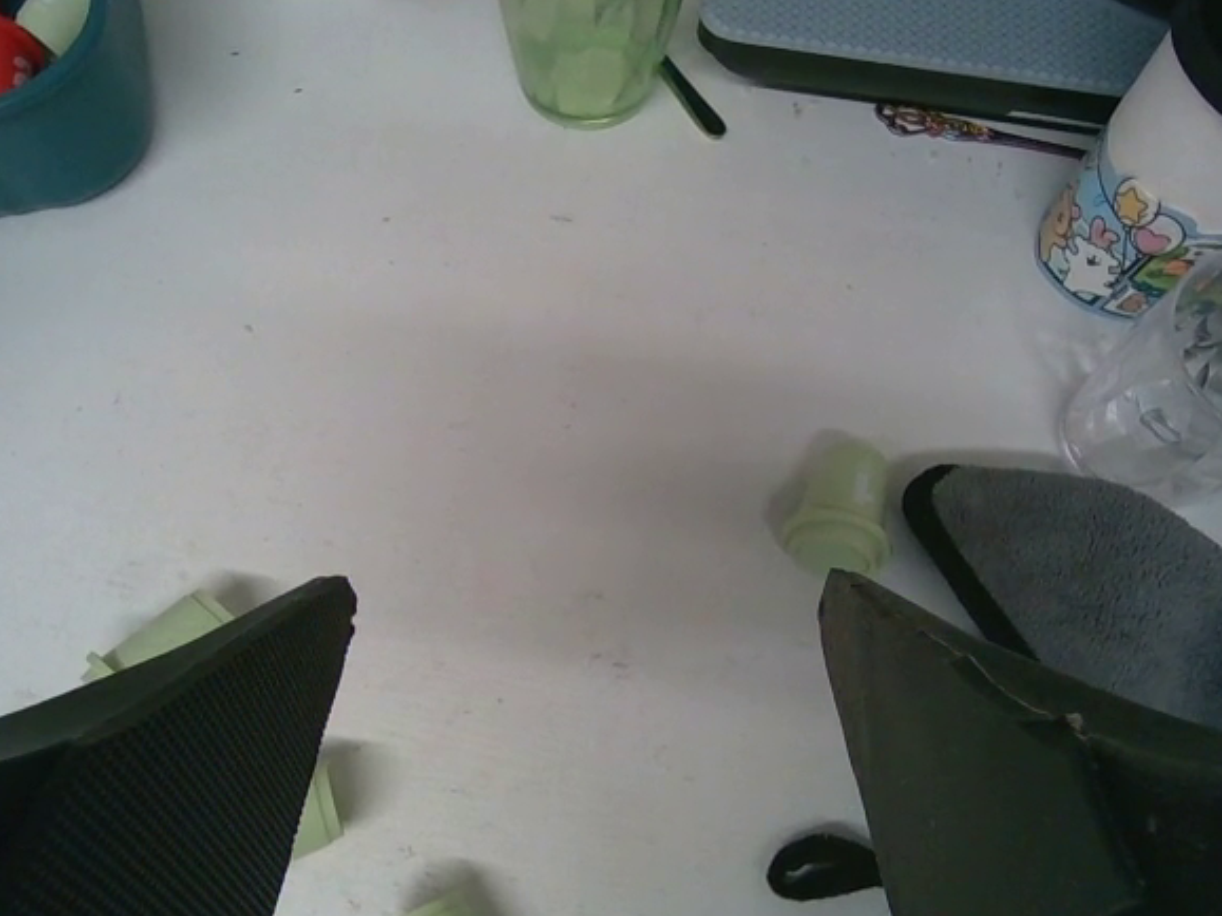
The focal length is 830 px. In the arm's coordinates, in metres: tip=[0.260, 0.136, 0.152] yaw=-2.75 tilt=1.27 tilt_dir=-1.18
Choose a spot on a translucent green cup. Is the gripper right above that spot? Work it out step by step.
Translucent green cup: at (587, 45)
Spot straight below the gripper: (569, 713)
Error right in the image ≈ 0.006 m
Error up in the image ≈ 0.243 m
Image right, in the arm's axes = (cos(yaw), sin(yaw)) = (cos(-2.75), sin(-2.75)) = (-0.924, -0.382)
Image up, in the arm's axes = (-sin(yaw), cos(yaw)) = (0.382, -0.924)
Move = error right * image right + error up * image up = 0.006 * (-0.924, -0.382) + 0.243 * (0.382, -0.924) = (0.087, -0.227) m
Goal = tip + move = (0.260, 0.136) + (0.087, -0.227) = (0.347, -0.091) m
Length of the move = sqrt(0.087^2 + (-0.227)^2) = 0.243 m
Lined up (within 0.02 m)? 0.243 >= 0.02, so no
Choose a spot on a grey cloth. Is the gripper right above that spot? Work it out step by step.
Grey cloth: at (1075, 568)
Spot straight below the gripper: (569, 713)
Error right in the image ≈ 0.153 m
Error up in the image ≈ 0.035 m
Image right, in the arm's axes = (cos(yaw), sin(yaw)) = (cos(-2.75), sin(-2.75)) = (-0.924, -0.382)
Image up, in the arm's axes = (-sin(yaw), cos(yaw)) = (0.382, -0.924)
Move = error right * image right + error up * image up = 0.153 * (-0.924, -0.382) + 0.035 * (0.382, -0.924) = (-0.128, -0.091) m
Goal = tip + move = (0.260, 0.136) + (-0.128, -0.091) = (0.132, 0.045) m
Length of the move = sqrt((-0.128)^2 + (-0.091)^2) = 0.157 m
Lined up (within 0.02 m)? 0.157 >= 0.02, so no
